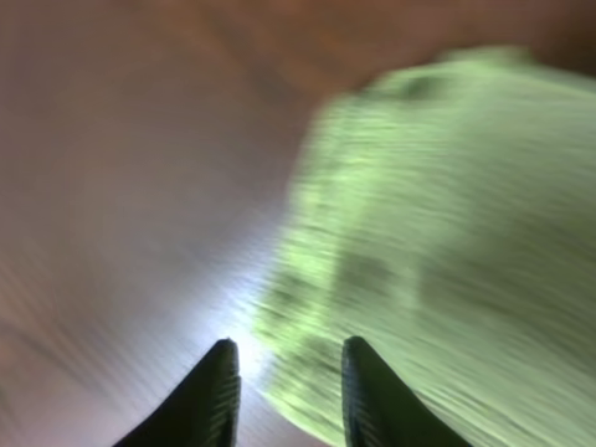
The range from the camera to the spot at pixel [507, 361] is 0.142 meters.
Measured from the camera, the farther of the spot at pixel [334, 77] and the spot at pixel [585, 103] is the spot at pixel [334, 77].
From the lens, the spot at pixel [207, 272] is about 0.176 meters away.
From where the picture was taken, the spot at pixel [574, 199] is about 0.128 meters away.
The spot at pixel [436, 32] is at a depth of 0.132 meters.
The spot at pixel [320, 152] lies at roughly 0.151 meters from the camera.
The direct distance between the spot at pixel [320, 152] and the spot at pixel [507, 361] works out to 0.099 meters.
